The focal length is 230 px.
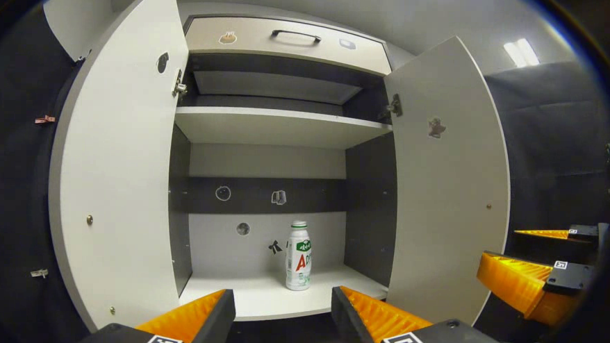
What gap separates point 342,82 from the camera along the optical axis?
1.836ft

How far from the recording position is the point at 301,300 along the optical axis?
43.6cm

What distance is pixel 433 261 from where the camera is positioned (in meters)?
0.336

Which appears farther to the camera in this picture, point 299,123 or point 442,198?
point 299,123

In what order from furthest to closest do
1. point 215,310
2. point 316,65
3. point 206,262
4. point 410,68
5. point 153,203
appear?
point 206,262, point 316,65, point 410,68, point 153,203, point 215,310

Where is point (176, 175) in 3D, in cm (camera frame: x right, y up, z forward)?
(-29.1, -0.6, 44.8)

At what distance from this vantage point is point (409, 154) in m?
0.438

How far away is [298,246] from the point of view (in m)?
0.500

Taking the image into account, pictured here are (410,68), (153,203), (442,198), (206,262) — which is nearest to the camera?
(153,203)

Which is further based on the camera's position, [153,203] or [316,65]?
[316,65]

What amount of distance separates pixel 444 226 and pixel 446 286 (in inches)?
5.02

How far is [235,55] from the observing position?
16.50 inches

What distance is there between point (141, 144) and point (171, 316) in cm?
23.3

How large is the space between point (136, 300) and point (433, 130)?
550 mm

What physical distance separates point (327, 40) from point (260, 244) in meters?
0.670

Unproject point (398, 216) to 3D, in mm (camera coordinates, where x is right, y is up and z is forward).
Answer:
(212, -110, 459)

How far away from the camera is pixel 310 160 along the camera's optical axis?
27.57 inches

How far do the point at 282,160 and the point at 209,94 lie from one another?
341 millimetres

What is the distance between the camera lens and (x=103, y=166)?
0.453ft

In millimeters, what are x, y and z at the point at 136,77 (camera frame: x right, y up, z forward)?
(-188, 130, 180)

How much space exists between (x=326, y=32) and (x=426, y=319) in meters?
0.783

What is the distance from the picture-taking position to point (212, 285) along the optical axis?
47.5cm

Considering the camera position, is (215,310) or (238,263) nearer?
(215,310)
